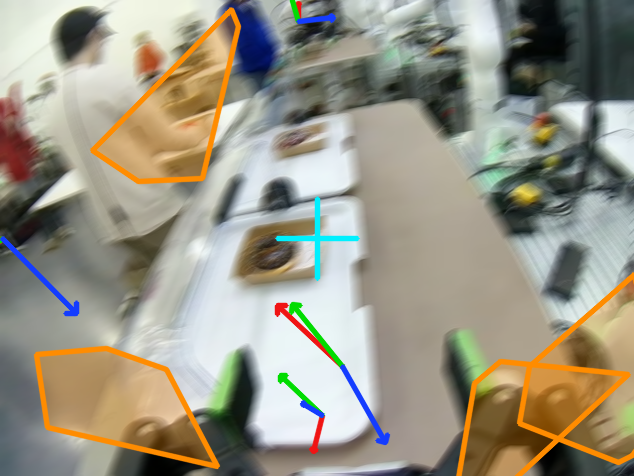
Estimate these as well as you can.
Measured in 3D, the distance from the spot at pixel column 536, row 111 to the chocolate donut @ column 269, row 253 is 222cm.
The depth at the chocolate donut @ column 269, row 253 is 59cm.
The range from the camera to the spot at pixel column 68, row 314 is 213cm.
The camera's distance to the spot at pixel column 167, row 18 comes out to 362cm.
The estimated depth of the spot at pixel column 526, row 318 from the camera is 41cm.
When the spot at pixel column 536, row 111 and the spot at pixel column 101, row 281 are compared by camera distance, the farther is the spot at pixel column 101, row 281.
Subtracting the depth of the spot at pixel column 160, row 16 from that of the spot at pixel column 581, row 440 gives -352cm.
